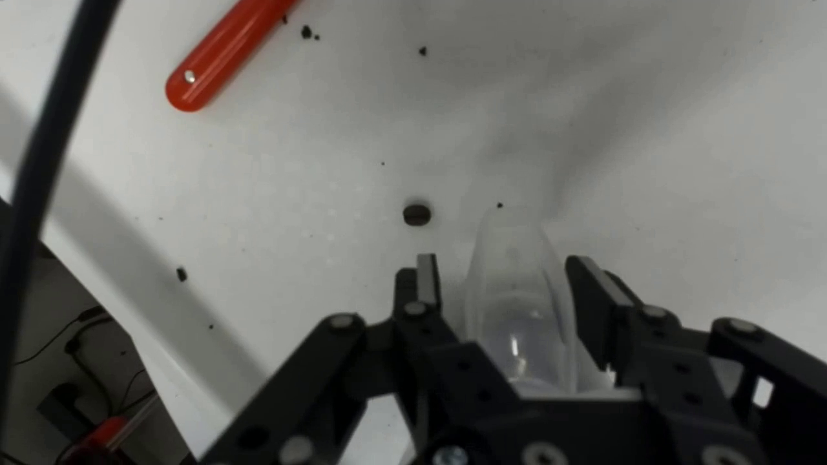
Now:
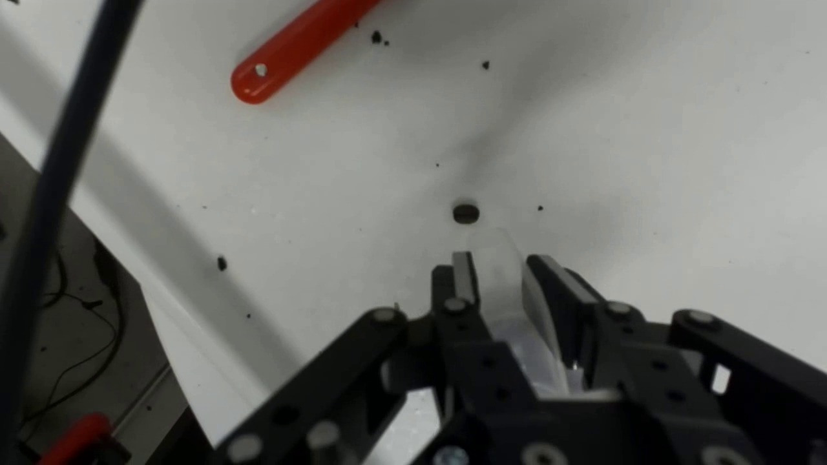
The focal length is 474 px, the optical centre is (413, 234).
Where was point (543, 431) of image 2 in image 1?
on the gripper
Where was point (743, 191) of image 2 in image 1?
[747, 174]
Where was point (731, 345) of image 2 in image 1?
on the gripper
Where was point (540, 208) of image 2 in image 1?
[500, 205]
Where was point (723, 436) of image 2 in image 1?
on the gripper
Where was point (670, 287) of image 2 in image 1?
[664, 290]
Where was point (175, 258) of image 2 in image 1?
[133, 270]
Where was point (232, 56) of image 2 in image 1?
[169, 63]
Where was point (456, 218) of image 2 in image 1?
[406, 220]
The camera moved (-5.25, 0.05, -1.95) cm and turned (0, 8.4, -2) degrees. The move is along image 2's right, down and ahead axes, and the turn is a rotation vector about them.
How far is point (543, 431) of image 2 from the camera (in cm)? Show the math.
Match in image 1: it moves with the camera, so can't triangulate
Depth by eye ≈ 7.7 cm
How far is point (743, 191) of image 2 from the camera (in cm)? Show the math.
Match in image 1: (747, 174)
Lens distortion: small
Corrected for the turn = (747, 174) rotated by (0, -8.4, 2) degrees = (654, 189)
Shift in x = 654 - 743 = -89 px
Pixels from centre = 654 - 413 = 241 px
Depth = (focal length · move right - pixels from centre · move ahead) / shift = (474 · (-5.25) - 241 · (-1.95)) / (-89) = (-2488.5 - (-469.95)) / (-89) = -2018.55 / (-89) = 22.7 cm
